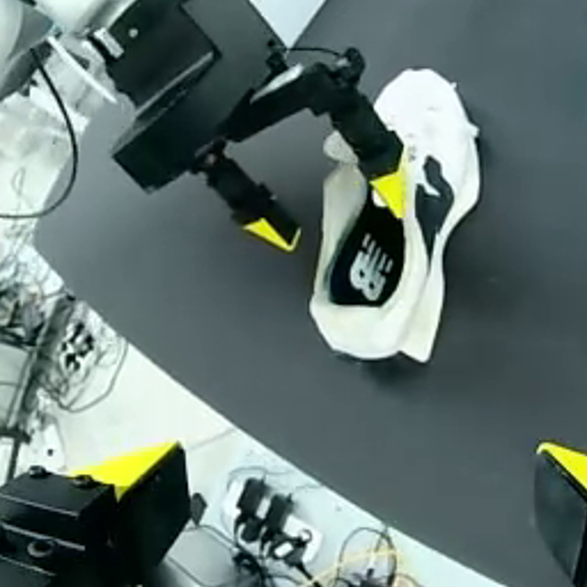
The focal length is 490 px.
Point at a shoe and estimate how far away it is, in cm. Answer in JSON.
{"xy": [377, 296], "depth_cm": 38.7}
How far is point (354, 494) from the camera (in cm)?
40.6
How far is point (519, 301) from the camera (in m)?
0.403
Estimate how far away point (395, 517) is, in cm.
38.7
